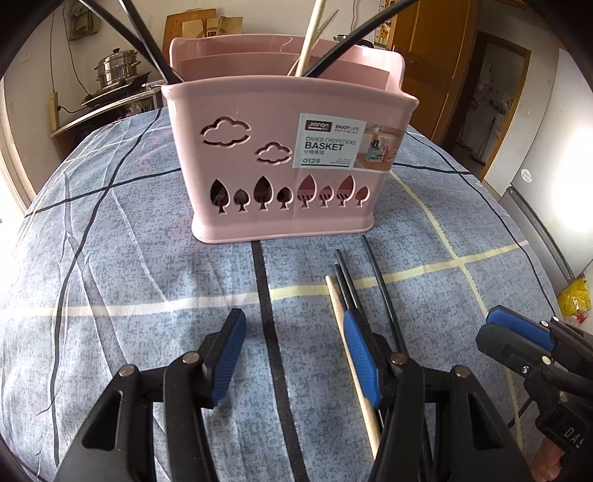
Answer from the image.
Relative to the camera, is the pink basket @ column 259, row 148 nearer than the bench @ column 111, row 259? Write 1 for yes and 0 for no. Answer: 1
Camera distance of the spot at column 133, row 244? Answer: 14.4cm
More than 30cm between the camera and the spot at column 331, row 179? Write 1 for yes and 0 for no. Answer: 0
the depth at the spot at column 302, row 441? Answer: 8.4cm
